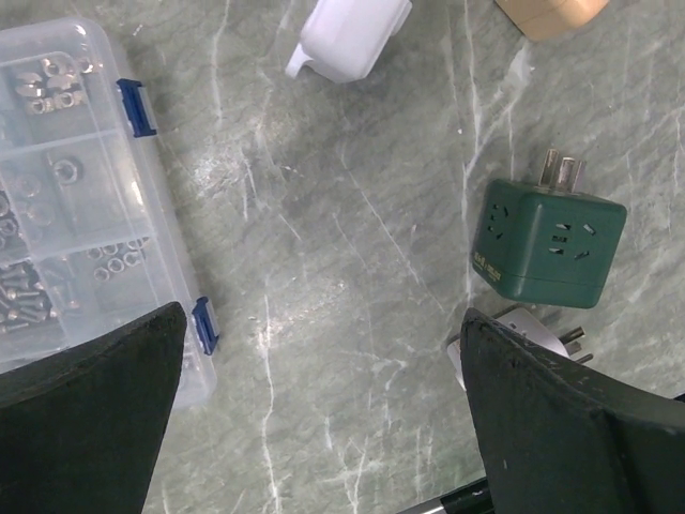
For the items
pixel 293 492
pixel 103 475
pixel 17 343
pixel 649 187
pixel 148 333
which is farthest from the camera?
pixel 293 492

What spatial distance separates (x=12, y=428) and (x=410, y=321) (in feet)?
0.82

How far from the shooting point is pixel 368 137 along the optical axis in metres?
0.27

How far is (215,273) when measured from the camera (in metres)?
0.28

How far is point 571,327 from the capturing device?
1.021ft

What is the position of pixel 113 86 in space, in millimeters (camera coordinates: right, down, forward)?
(-104, -78, 209)

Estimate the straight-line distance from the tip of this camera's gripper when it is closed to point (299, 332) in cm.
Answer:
15.4

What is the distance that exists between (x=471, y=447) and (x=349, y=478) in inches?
3.63

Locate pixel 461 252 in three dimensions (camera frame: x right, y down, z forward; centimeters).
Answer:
(7.5, -0.3, 29.0)

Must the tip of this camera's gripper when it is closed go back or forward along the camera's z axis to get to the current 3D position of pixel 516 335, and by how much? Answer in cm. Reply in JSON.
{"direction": "back", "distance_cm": 3.4}

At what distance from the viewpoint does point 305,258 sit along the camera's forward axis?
0.934 feet

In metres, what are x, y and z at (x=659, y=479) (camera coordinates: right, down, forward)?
(0.039, 0.027, 0.056)

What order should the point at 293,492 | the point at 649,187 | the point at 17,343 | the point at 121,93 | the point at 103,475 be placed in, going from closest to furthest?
1. the point at 103,475
2. the point at 121,93
3. the point at 17,343
4. the point at 649,187
5. the point at 293,492

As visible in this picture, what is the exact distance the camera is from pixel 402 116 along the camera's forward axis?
0.864 ft

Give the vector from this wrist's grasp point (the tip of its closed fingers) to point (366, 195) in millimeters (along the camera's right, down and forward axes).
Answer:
(21, -55, 126)

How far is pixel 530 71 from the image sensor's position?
0.855 feet

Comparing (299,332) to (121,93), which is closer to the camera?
(121,93)

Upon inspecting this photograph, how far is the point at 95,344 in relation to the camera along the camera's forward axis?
10.5 centimetres

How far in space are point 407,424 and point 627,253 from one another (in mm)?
186

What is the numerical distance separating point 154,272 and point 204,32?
12.9cm

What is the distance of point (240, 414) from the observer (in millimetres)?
314

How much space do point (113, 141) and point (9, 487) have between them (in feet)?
0.59

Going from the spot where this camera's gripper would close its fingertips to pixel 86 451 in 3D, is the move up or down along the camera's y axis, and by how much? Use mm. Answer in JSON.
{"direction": "down", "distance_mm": 20}

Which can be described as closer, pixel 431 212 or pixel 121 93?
pixel 121 93

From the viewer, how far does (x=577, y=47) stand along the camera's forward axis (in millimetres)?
259

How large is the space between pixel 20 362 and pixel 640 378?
1.303 feet

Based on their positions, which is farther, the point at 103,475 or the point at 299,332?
the point at 299,332
